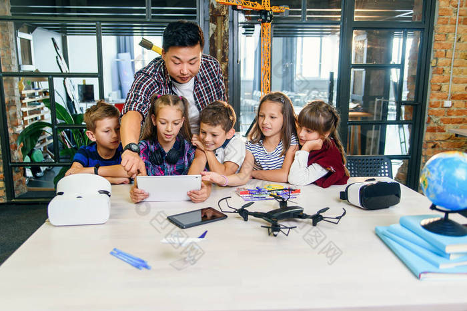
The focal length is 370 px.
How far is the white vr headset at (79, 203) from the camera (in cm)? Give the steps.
Edge pixels: (48, 205), (110, 204)
Actual size across the line of sight ~ 21.5 cm
Size in the image = sqrt((110 - 48)**2 + (205 - 204)**2) = 62 px
Distance from the camera = focal length * actual size / size in the image = 370 * 21.5 / 62 = 128.3 cm
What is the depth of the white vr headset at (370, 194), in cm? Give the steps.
Edge pixels: (339, 194), (401, 194)
Actual size across the line of sight ~ 23.7 cm
Size in the image = 401 - 339 = 62 px
Distance from the camera = focal length * actual size / size in the image = 370 * 23.7 / 62 = 141.4 cm
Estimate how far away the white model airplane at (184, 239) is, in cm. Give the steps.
Edge pixels: (161, 241), (207, 233)
Actual size across the line of sight ~ 13.4 cm
Size in the image = sqrt((207 - 161)**2 + (241 - 233)**2) = 47 px
Distance from the camera = focal length * actual size / size in the image = 370 * 13.4 / 47 = 105.5 cm
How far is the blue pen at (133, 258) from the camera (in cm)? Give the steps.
Edge pixels: (110, 251), (150, 268)
Actual size across the line of sight ~ 12.1 cm
Size in the image = sqrt((150 - 110)**2 + (268 - 251)**2) = 43 px
Distance from the camera = focal length * actual size / size in the image = 370 * 12.1 / 43 = 104.1 cm
